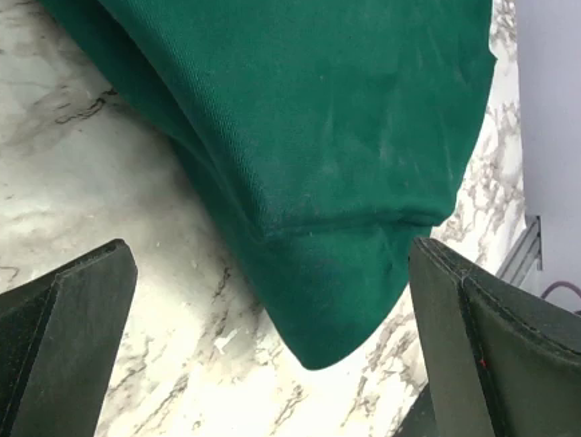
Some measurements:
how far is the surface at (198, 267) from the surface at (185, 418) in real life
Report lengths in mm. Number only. 67
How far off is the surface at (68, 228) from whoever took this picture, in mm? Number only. 185
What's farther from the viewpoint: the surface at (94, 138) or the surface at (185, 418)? surface at (185, 418)
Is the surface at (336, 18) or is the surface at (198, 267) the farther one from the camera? surface at (198, 267)
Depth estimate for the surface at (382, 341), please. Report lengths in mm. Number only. 397
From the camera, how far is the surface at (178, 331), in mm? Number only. 231
